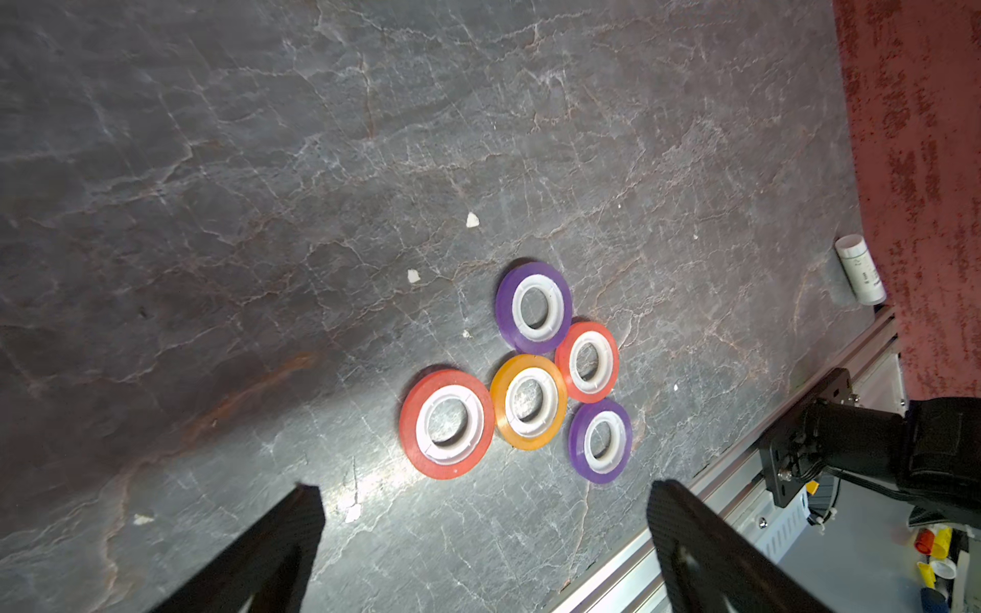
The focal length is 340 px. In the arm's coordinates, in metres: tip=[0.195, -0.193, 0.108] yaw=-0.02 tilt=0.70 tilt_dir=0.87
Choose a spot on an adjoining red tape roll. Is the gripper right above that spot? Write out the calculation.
Adjoining red tape roll: pixel (441, 461)
Spot straight below the gripper: (402, 418)
Error right in the image ≈ 0.021 m
Error up in the image ≈ -0.024 m
Image right, in the arm's axes = (cos(yaw), sin(yaw)) = (cos(-0.02), sin(-0.02)) = (1.000, -0.020)
Image up, in the arm's axes = (-sin(yaw), cos(yaw)) = (0.020, 1.000)
Move = error right × image right + error up × image up = 0.021 × (1.000, -0.020) + (-0.024) × (0.020, 1.000) = (0.021, -0.024) m
Goal = tip + move = (0.195, -0.193) + (0.021, -0.024) = (0.216, -0.217) m
Length of the move = √(0.021² + (-0.024)²) = 0.032 m
Lined up (within 0.02 m)? 0.032 ≥ 0.02, so no
